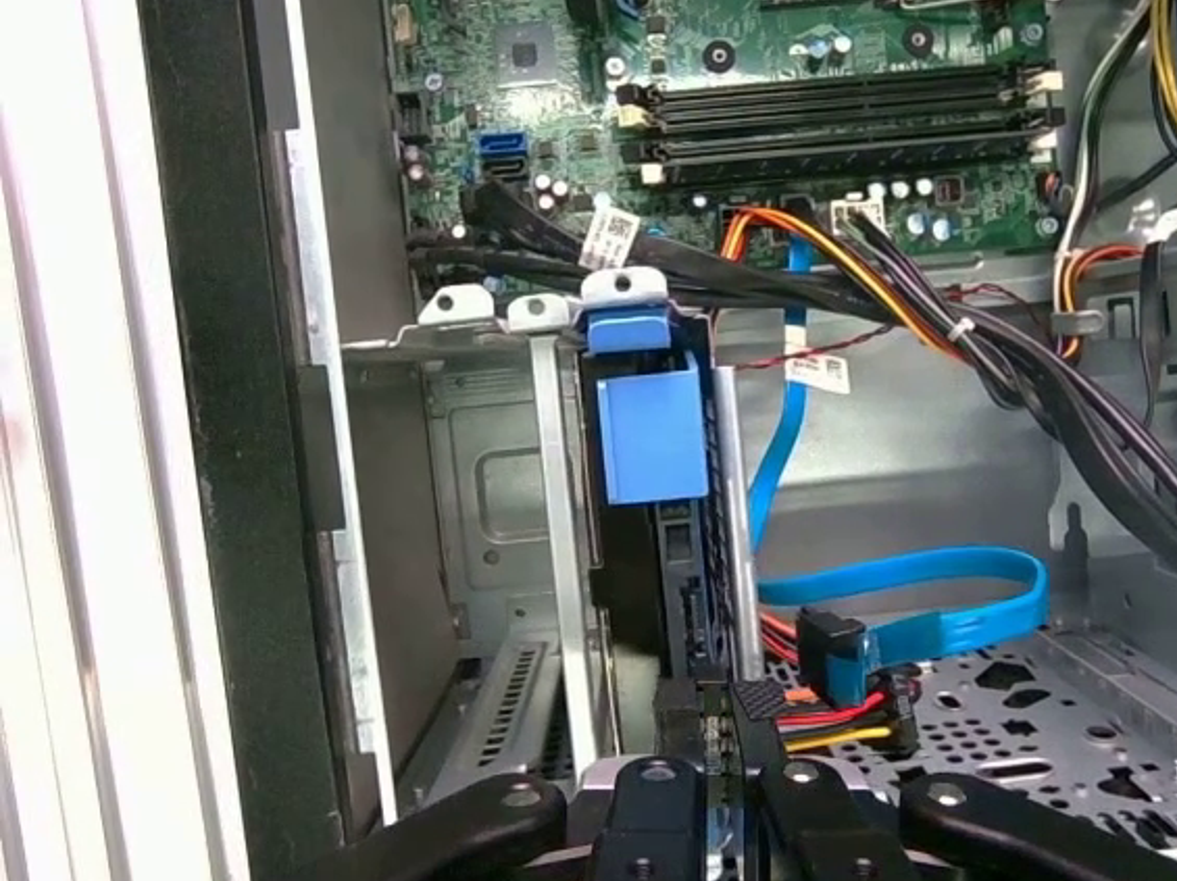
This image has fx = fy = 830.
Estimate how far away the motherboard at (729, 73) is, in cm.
30.1
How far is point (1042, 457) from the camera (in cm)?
33.3
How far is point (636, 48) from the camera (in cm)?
30.4
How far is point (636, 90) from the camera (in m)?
0.285
